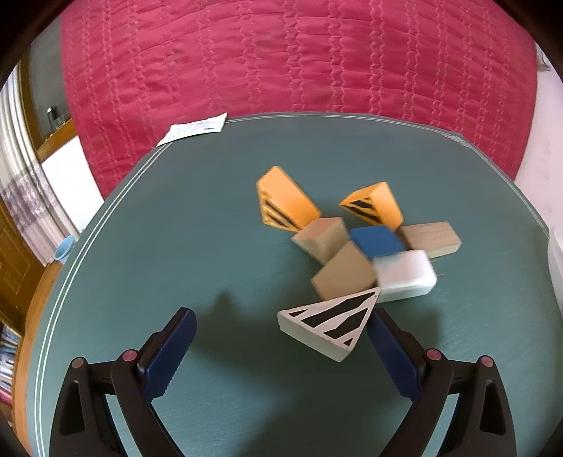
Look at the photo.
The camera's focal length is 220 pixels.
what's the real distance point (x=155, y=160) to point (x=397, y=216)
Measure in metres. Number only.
0.384
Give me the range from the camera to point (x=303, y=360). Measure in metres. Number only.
0.114
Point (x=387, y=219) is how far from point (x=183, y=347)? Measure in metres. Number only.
0.175
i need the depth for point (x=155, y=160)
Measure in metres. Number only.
0.319
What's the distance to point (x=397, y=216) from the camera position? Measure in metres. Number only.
0.176
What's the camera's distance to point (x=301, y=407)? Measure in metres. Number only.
0.095
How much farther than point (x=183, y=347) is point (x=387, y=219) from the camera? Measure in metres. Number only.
0.078
